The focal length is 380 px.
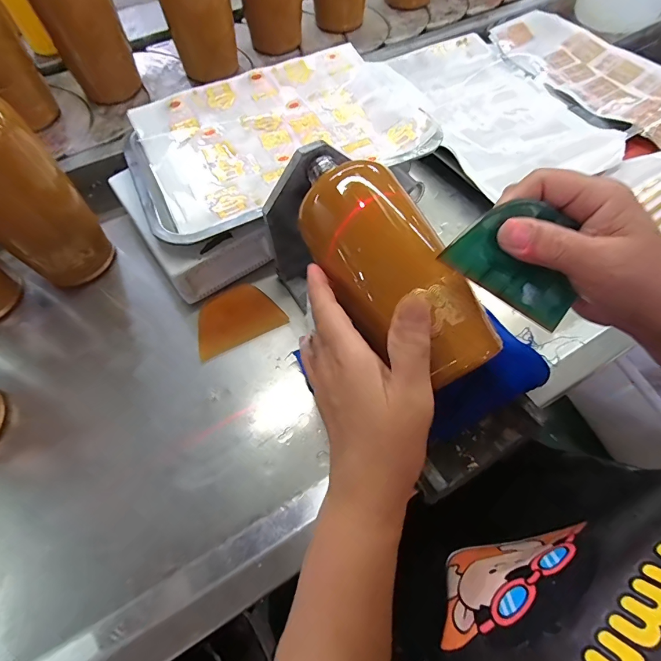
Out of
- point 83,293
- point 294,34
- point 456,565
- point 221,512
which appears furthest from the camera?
point 294,34

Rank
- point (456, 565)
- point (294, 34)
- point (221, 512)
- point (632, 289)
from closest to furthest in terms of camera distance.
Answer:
point (632, 289), point (456, 565), point (221, 512), point (294, 34)

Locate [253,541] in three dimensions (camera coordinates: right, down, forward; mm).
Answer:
(-55, 153, 276)

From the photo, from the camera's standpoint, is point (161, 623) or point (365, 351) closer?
point (365, 351)

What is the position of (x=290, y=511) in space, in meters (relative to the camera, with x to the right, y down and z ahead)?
(-0.030, 0.135, 0.286)

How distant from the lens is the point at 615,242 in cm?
20.5

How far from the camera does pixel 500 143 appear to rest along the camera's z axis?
462 mm

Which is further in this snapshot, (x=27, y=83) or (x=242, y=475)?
(x=27, y=83)

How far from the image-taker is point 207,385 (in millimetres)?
339

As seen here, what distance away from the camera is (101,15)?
429 mm

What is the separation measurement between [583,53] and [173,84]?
0.587 metres

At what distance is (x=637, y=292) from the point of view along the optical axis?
0.682 ft

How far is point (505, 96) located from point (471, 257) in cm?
42.5

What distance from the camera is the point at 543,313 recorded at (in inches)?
9.80

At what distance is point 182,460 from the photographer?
308mm

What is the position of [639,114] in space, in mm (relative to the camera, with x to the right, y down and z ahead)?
(385, -269, 476)

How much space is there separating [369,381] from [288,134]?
1.074 ft

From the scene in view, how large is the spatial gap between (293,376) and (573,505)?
0.785 ft

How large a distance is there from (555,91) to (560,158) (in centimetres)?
16.8

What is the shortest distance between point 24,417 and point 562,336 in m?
0.497

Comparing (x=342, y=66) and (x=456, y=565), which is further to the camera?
(x=342, y=66)

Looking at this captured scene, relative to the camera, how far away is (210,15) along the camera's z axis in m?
0.467

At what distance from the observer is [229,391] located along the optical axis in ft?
1.102
